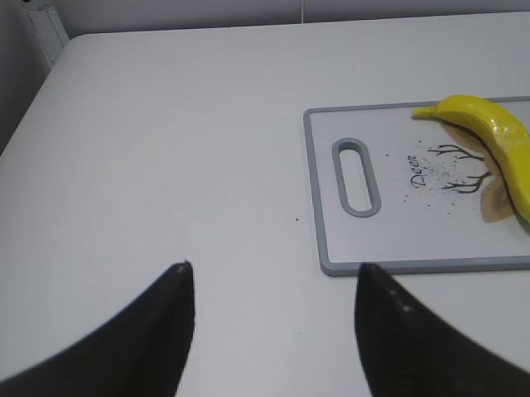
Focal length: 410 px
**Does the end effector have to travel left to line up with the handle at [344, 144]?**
no

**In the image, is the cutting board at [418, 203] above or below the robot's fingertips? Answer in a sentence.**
The cutting board at [418, 203] appears above the robot's fingertips in the image.

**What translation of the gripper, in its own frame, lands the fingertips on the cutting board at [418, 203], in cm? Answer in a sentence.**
Using the gripper's own axes, the move from the fingertips to the cutting board at [418, 203] is 14.6 centimeters right, 8.5 centimeters down and 27.3 centimeters forward.

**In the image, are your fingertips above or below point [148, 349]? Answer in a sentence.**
In the image, the fingertips are above point [148, 349].

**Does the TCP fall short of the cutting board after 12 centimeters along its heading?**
yes

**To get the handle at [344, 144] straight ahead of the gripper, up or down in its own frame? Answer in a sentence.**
In the end effector's frame, pointing straight at the handle at [344, 144] requires the gripper to move down.

